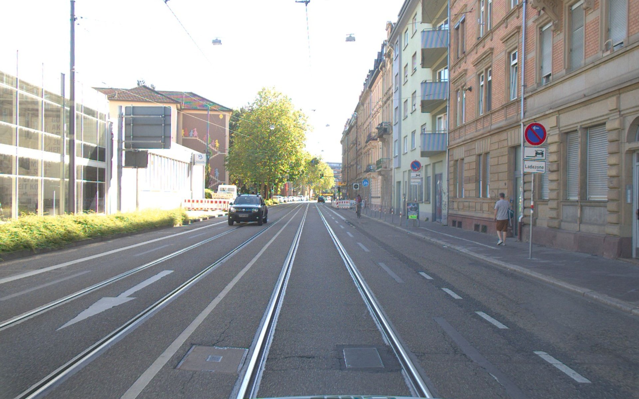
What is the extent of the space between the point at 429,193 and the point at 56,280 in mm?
28852

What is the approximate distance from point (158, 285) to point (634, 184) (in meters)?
11.3

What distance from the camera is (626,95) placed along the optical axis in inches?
517

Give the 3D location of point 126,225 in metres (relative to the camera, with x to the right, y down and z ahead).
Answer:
(-7.93, 1.11, 21.53)

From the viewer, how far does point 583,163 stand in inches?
603

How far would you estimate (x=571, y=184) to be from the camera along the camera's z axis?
16315mm

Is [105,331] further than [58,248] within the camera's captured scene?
No

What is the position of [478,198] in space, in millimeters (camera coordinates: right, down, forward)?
(7022, 88, 24526)

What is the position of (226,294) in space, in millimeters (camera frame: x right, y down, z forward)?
(-1499, 1430, 8188)

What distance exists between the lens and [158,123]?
113 ft

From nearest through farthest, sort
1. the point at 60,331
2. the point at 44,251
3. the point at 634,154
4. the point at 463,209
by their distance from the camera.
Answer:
the point at 60,331 → the point at 634,154 → the point at 44,251 → the point at 463,209

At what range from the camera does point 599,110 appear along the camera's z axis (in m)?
14.3

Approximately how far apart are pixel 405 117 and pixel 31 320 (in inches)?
1588

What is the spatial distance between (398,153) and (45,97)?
1123 inches

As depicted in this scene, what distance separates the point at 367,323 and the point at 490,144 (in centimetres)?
1786

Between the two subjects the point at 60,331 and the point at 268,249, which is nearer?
the point at 60,331

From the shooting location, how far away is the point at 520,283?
1019 cm

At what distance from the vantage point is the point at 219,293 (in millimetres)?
8336

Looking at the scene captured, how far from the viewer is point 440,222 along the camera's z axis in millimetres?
31539

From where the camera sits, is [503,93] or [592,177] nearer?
[592,177]

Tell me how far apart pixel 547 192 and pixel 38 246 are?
50.8ft

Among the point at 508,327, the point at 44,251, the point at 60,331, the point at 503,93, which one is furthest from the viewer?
the point at 503,93

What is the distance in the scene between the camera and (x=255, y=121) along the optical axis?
76.8 meters
